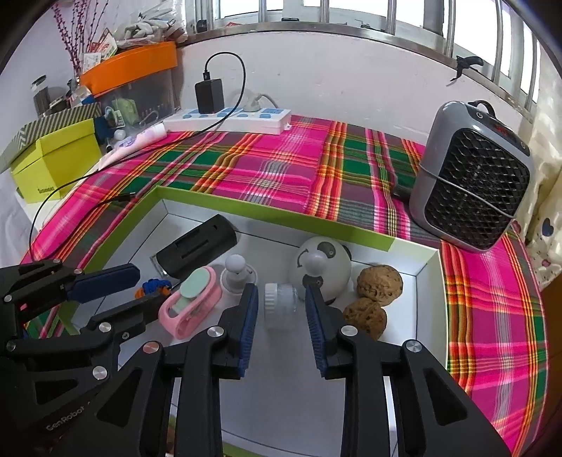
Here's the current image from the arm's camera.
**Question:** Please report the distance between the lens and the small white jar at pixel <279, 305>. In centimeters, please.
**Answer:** 11.3 cm

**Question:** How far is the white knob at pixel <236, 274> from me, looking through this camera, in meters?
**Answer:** 0.128 m

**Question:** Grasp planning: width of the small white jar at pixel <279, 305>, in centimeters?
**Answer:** 2.0 cm

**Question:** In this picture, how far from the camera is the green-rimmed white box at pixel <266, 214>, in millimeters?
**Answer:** 154 mm

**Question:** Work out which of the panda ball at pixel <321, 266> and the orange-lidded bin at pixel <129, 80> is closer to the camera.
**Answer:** the panda ball

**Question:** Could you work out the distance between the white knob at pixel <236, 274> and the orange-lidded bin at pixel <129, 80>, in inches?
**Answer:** 19.1 in

